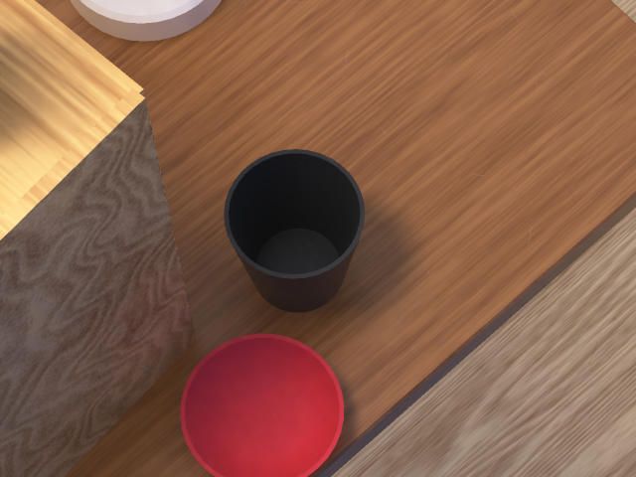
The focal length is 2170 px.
Query: Is the separation between the bowl at (261,408) and the camera under 2 ft?
A: Yes B: No
Result: B
Query: What's the z-distance of point (156,284) from the camera?
A: 4.4 ft B: 2.6 ft
Result: A
Query: In this picture, how far from the camera is point (50,67)?
A: 39.1 ft B: 8.2 ft C: 3.7 ft D: 17.9 ft
Result: C
Query: Can you tell how far point (247,180) is from the camera?
A: 7.0 ft B: 3.1 ft C: 4.7 ft
Result: C
Query: How far back from the lens is the cup at (295,227)?
A: 4.9 ft B: 2.7 ft C: 9.0 ft
Result: A
